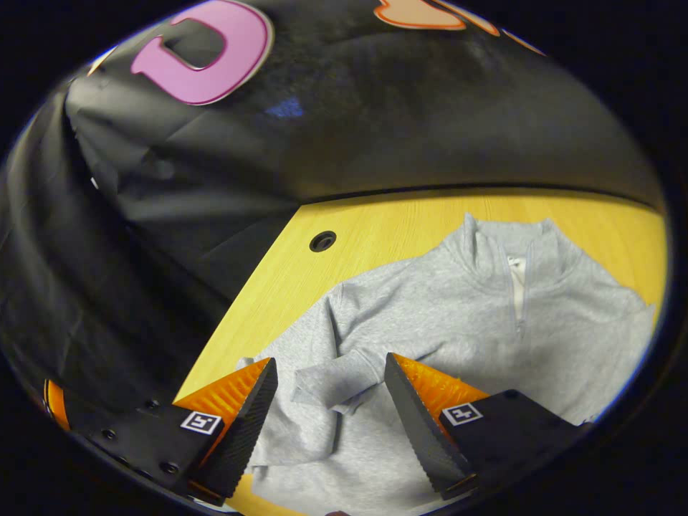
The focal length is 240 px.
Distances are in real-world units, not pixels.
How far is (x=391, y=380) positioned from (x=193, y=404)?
0.112 metres

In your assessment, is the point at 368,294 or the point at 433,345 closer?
the point at 433,345

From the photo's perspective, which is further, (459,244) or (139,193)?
(139,193)

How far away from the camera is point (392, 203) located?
411 millimetres

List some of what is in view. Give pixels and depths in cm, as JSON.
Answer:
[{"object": "grey zip-neck sweatshirt", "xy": [481, 322], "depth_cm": 19.5}, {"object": "yellow wooden table", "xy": [383, 230], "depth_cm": 37.4}]

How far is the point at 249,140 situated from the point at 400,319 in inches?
15.96

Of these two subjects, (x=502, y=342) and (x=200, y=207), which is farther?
(x=200, y=207)

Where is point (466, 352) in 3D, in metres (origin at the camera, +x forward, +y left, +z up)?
(0.178, -0.118, -0.100)

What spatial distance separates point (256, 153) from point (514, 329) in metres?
0.489

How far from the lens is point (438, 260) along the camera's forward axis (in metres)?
0.269

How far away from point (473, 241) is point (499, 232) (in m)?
0.051

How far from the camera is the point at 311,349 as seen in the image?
0.786ft

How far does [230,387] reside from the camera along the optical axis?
8.9 cm

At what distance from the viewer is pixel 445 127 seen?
0.250 metres

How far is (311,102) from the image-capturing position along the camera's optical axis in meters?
0.260

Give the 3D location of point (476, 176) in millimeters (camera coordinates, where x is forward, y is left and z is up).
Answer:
(305, -218, 149)

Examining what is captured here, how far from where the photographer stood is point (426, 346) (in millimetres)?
195

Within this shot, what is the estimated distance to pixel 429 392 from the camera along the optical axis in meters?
0.089
